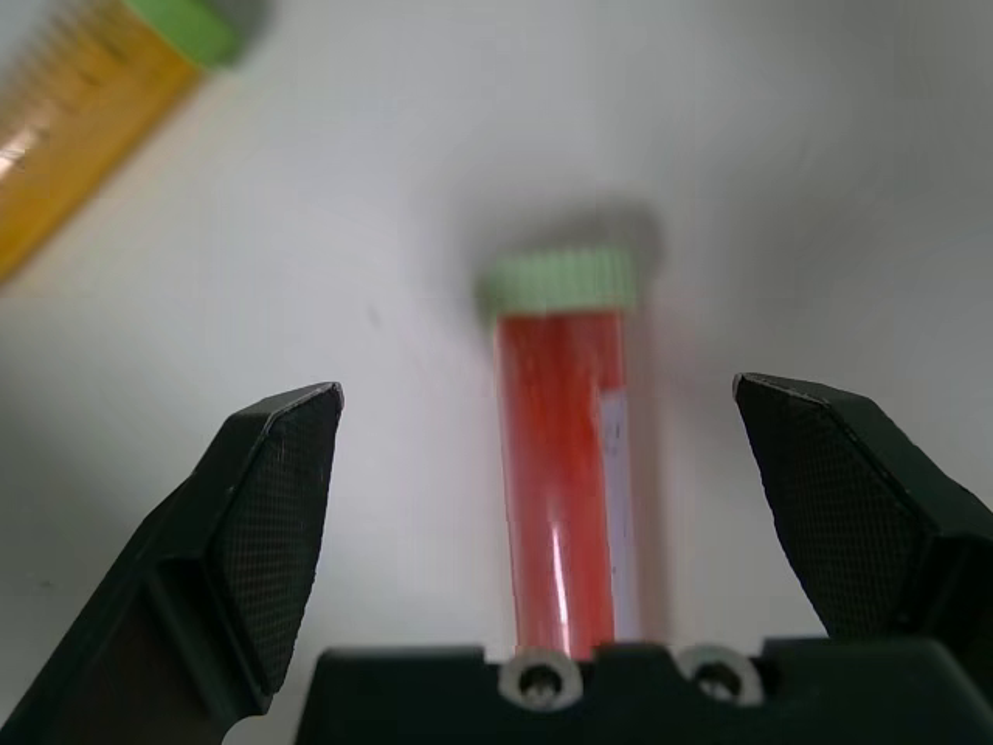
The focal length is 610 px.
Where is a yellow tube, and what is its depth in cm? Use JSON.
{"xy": [115, 62], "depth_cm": 13.5}
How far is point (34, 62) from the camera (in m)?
0.13
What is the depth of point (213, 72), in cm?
14.6
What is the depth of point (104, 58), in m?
0.13
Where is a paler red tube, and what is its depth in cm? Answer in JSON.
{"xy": [560, 303], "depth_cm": 12.1}
